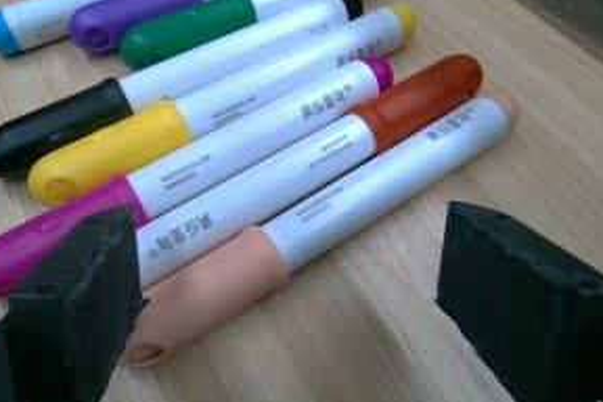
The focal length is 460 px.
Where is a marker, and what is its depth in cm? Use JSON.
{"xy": [243, 271], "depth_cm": 11.2}
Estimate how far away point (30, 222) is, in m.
0.118
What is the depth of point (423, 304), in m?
0.122
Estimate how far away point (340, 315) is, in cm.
12.1
